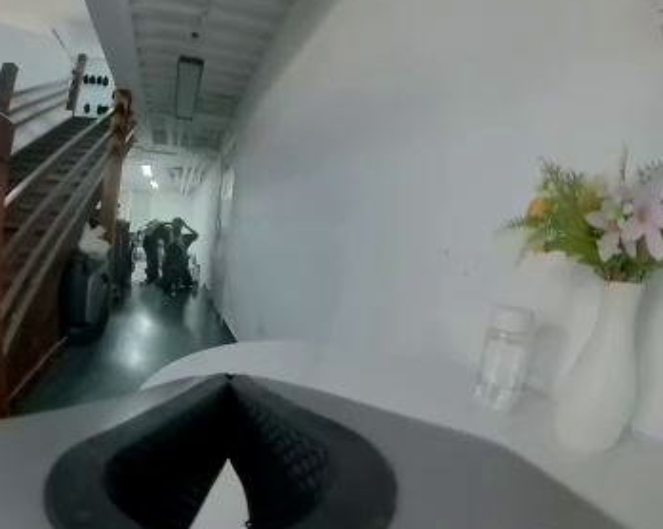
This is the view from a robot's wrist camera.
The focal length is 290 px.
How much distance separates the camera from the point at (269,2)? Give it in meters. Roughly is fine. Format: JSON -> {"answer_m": 1.5}
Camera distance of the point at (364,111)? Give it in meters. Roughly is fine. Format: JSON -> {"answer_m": 1.0}
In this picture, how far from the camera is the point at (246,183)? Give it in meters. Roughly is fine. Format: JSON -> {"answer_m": 2.4}
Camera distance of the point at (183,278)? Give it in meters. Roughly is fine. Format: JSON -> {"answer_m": 4.1}
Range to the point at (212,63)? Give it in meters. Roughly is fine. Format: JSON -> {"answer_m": 2.2}
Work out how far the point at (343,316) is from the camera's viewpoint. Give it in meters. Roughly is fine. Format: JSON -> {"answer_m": 1.0}
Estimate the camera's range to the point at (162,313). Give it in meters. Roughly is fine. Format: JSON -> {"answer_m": 2.9}
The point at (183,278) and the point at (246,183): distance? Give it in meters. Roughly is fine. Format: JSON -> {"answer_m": 2.5}
